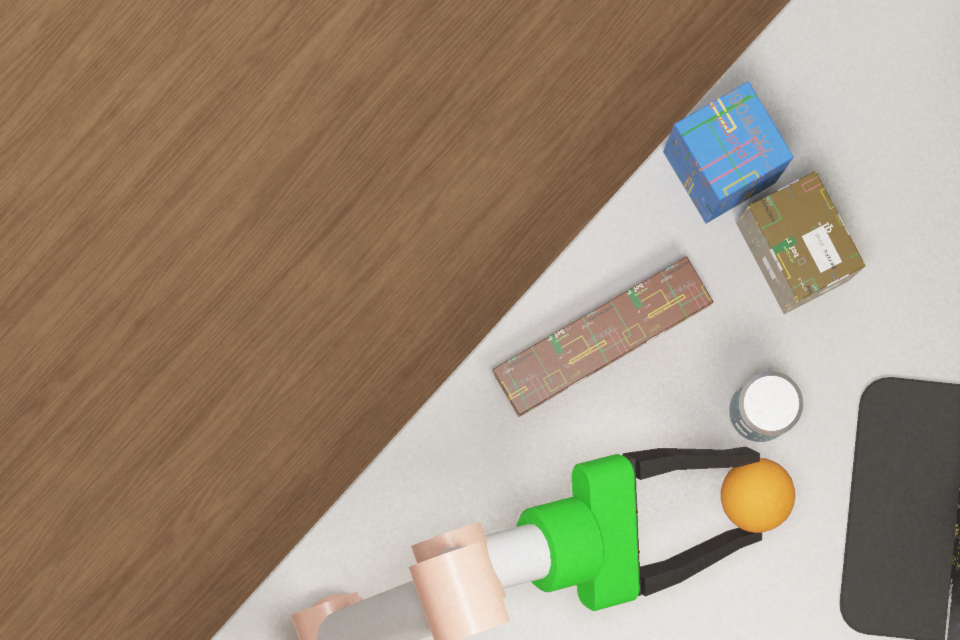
> Is the can at (766, 406)'s width under 0.029m?
no
> depth of the box at (727, 152)
Measure in meters.
3.3
> What's the as-the-crow-flies distance from the box at (727, 152) to the can at (766, 406) in meters?
0.2
> What's the z-distance of the can at (766, 406) from the camera in meters?
3.3
